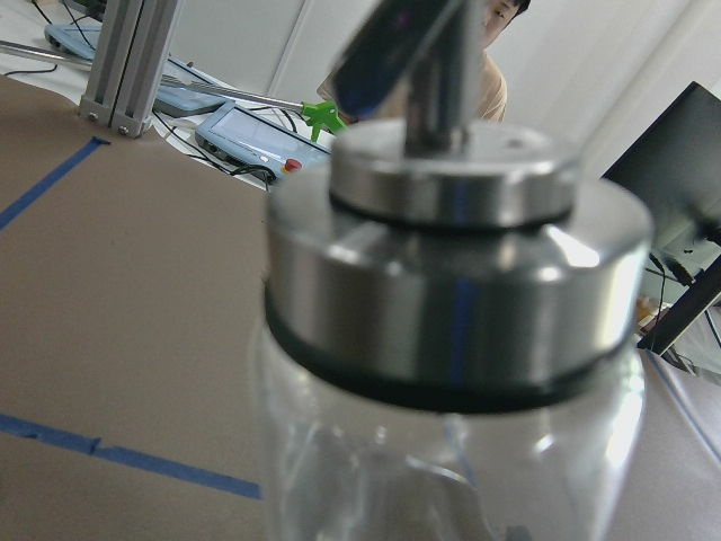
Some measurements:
Q1. What depth would a depth sensor at the camera report for the spot at pixel 157,47? Round it.
A1. 21 inches

Q2. Find the distance between the spot at pixel 193,463 and the camera. Round it.
A2. 12 inches

Q3. Give me the range from the camera to the spot at pixel 257,242. Round it.
A3. 21 inches

Q4. Using depth, how far is the spot at pixel 157,47 from the spot at pixel 193,463? Round it.
A4. 16 inches

